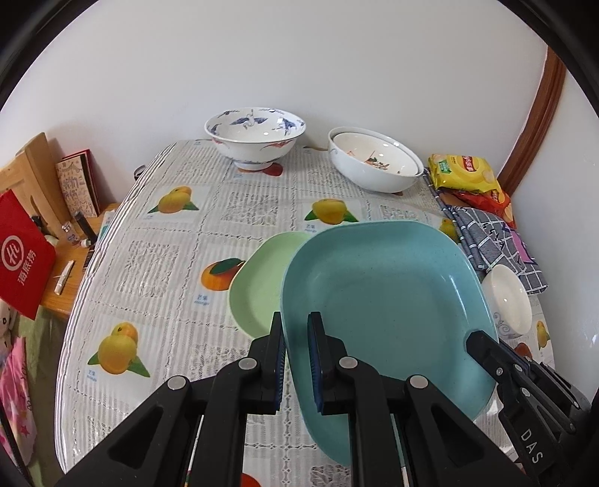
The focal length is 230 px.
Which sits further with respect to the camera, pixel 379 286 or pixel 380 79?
pixel 380 79

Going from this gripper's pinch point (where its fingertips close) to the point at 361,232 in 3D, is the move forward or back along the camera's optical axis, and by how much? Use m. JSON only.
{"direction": "forward", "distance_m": 0.020}

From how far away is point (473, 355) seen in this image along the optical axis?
116 millimetres

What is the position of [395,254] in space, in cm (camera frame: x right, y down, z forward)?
(7.4, -0.5, 16.0)

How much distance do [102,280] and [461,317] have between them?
396 mm

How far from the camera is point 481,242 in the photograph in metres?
0.31

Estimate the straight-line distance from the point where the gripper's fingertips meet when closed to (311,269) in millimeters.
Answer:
34

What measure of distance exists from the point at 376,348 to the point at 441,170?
0.47 m

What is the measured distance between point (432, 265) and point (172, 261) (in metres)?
0.28

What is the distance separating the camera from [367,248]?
6.18 inches

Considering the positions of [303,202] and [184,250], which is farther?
[303,202]

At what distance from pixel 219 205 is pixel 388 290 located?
27.4 centimetres

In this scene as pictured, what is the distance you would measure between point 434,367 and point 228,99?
557 millimetres

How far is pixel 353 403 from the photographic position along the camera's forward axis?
2.42 inches

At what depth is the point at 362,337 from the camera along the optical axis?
0.14 meters

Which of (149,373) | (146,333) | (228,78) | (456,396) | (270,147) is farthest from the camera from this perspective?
(228,78)

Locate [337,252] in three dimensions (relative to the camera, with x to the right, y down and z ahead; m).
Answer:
(0.027, -0.006, 0.152)

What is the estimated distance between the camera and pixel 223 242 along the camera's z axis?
291 millimetres

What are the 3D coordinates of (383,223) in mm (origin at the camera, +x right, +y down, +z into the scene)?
(61, -26, 152)

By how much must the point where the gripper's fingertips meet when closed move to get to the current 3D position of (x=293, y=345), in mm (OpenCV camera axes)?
(-1, 10, -16)

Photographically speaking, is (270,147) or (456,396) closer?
(456,396)

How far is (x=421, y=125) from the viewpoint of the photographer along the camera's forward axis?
43.2 cm

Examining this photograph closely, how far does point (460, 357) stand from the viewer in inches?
4.94

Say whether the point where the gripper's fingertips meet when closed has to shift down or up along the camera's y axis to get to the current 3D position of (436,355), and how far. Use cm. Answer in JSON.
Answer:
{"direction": "down", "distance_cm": 3.3}

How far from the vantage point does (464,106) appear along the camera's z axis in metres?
0.36

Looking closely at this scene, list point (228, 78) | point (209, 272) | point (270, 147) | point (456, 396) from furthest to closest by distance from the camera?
point (228, 78) > point (270, 147) > point (209, 272) > point (456, 396)

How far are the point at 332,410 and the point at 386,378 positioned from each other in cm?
2.4
